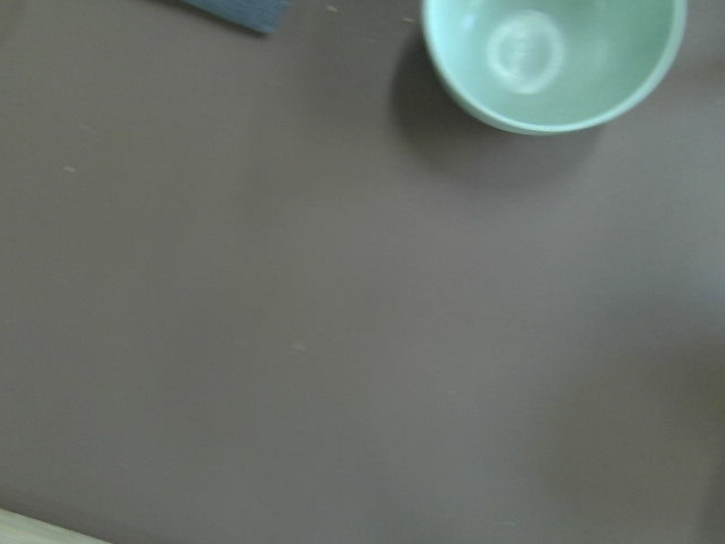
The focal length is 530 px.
The distance between the camera and the spot at pixel x=691, y=384 comes out to 12.7 inches.
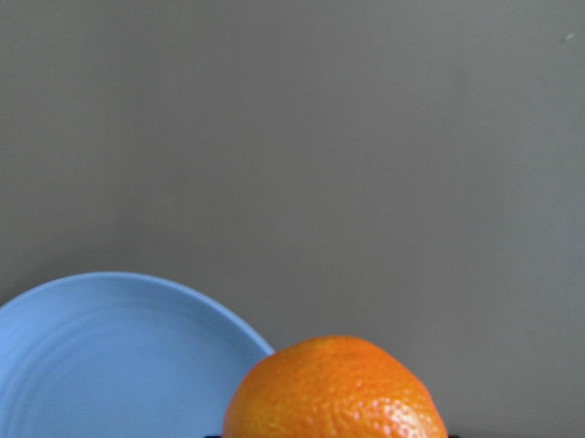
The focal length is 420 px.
The distance between the camera and the spot at pixel x=268, y=89 comes out to 9.8 inches.
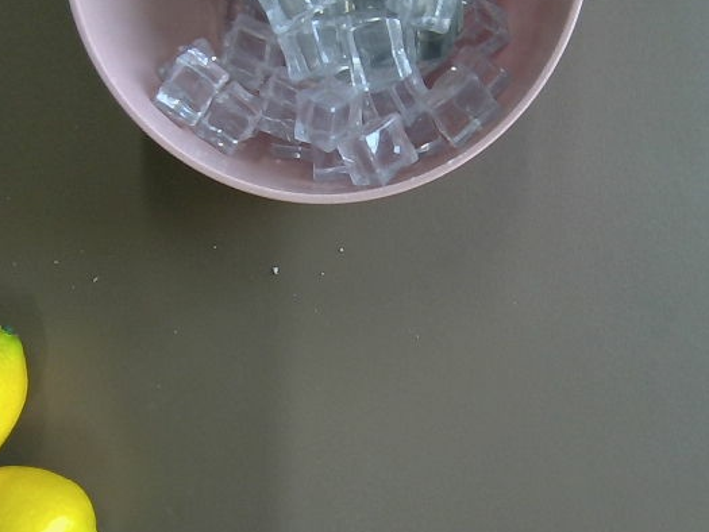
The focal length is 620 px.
The distance between the camera and the spot at pixel x=319, y=280 comes out to 13.4 inches.
